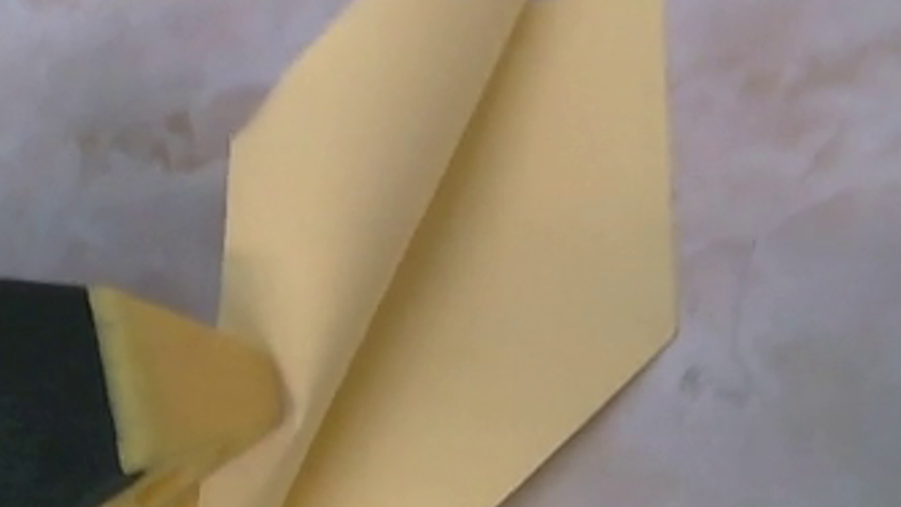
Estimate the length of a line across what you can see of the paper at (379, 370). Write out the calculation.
Physical size ≈ 8.1 cm
Edges: (229, 220), (504, 494)
Size in pixels = √((504 - 229)² + (494 - 220)²) = 388 px
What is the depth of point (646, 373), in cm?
21.9
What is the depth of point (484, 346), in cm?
23.8
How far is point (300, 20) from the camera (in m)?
0.306
